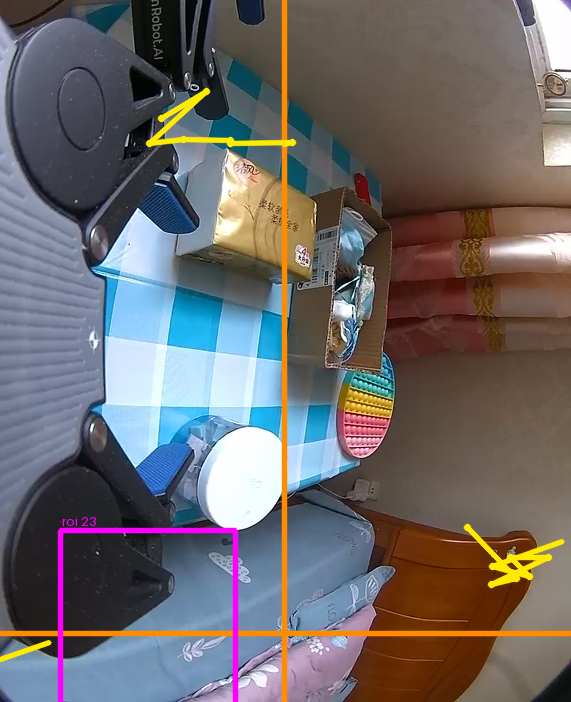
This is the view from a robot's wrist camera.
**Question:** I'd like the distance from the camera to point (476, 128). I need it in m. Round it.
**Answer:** 0.35

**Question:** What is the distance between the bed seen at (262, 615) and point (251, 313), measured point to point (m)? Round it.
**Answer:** 0.69

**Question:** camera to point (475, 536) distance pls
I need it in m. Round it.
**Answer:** 0.78

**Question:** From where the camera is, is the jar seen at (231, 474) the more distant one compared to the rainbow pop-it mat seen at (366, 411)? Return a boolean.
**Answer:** false

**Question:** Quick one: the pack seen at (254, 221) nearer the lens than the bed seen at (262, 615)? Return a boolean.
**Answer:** true

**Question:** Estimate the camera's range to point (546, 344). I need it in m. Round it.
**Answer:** 0.73

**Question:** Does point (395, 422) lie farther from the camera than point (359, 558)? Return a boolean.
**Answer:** true

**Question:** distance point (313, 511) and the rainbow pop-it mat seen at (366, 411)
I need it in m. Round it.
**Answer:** 0.68

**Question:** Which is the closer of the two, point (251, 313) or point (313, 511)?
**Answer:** point (251, 313)

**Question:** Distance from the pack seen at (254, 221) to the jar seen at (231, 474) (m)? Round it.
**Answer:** 0.22

